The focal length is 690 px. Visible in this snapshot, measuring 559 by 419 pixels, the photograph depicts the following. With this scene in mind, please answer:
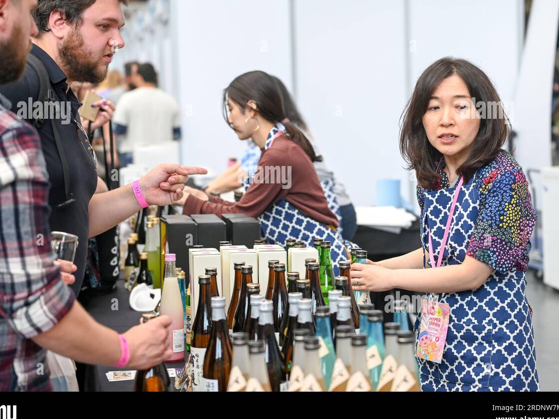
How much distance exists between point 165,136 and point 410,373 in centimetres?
558

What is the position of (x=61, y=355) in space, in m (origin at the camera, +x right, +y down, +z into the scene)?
(-0.40, 0.27, 1.25)

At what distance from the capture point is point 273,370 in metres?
1.38

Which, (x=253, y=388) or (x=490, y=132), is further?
(x=490, y=132)

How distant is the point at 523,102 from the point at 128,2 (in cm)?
530

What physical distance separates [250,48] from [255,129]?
3633mm

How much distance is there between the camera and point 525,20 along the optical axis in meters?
6.82

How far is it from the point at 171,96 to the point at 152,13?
2.97 meters

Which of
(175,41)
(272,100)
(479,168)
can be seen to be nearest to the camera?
(479,168)

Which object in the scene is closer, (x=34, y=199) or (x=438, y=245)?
(x=34, y=199)

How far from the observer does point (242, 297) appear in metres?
1.76

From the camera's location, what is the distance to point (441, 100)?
1924 millimetres

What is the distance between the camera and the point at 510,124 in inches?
80.4

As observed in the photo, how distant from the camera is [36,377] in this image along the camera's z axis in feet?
4.09

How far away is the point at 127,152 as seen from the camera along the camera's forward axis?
638cm

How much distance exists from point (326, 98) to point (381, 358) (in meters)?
5.52

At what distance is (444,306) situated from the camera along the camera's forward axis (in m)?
1.89

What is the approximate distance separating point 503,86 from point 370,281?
5583mm

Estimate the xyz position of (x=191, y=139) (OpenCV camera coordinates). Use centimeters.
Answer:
(-85, -67, 661)

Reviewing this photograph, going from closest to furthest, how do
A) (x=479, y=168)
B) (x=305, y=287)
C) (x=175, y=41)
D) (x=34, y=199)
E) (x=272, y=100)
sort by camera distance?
1. (x=34, y=199)
2. (x=305, y=287)
3. (x=479, y=168)
4. (x=272, y=100)
5. (x=175, y=41)

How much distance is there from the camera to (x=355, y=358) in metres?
1.26

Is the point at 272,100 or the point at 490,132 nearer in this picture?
the point at 490,132

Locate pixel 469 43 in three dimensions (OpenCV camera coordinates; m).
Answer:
(1.85, -1.62, 6.76)
